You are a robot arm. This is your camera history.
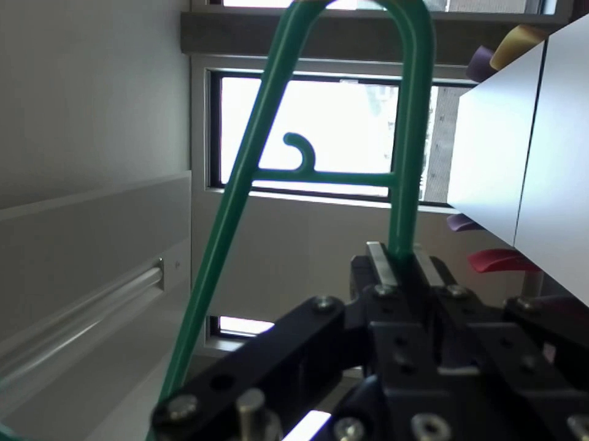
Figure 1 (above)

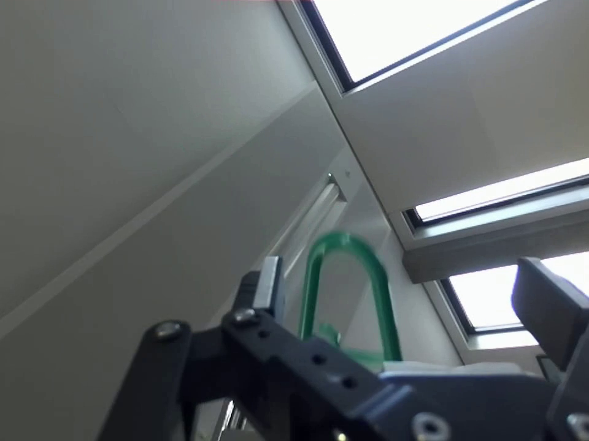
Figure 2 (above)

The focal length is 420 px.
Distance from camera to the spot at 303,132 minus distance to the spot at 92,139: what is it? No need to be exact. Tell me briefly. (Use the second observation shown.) Something like 0.5 metres.
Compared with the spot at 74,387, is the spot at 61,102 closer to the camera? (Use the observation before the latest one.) No.
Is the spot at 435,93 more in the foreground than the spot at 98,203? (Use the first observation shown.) No.
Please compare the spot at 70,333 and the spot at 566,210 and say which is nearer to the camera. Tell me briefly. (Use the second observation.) The nearer one is the spot at 70,333.
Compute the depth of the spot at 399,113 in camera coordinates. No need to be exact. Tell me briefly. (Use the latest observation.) 3.4 metres.
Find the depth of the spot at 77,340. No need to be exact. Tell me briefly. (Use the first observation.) That's 1.7 metres.
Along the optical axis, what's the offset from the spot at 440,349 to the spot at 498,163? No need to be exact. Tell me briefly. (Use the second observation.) My estimate is -0.8 metres.
